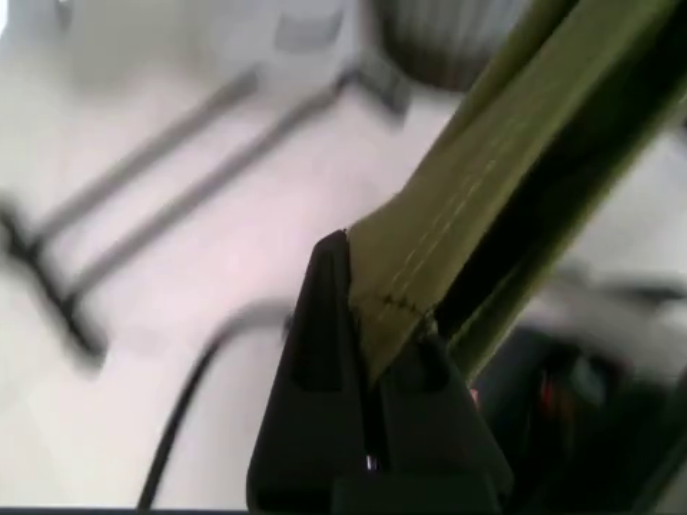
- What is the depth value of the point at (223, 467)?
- 70.1 cm
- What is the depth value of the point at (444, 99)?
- 92.3 cm
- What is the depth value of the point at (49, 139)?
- 91.4 cm
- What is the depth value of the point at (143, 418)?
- 72.7 cm
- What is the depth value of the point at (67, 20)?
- 101.3 cm
